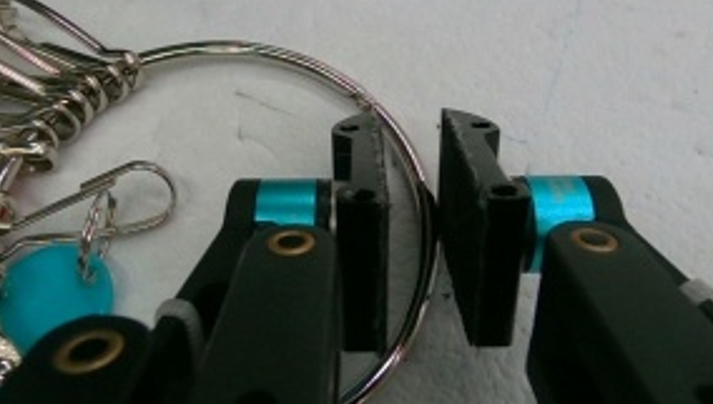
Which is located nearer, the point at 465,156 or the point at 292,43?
the point at 465,156

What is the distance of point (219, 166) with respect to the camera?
0.113m

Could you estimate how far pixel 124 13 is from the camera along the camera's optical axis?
0.436 ft

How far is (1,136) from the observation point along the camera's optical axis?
107 millimetres

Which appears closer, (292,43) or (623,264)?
(623,264)

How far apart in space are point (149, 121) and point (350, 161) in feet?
0.182

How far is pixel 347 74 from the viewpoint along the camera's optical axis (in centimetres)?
12.3

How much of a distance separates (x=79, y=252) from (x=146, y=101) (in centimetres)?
3.8

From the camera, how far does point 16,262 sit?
100 mm

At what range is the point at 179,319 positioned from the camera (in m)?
0.062

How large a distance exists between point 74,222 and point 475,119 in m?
0.080

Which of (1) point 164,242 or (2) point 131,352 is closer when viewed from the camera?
(2) point 131,352

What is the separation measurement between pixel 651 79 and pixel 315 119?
7.6 cm

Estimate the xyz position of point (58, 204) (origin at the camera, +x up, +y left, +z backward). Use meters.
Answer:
(0.000, 0.058, -0.107)

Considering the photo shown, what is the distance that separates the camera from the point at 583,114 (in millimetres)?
117

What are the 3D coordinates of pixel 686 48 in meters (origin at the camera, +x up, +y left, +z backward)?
(0.036, -0.077, -0.124)

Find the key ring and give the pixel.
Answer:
(387, 114)

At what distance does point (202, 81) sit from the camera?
12.3 centimetres
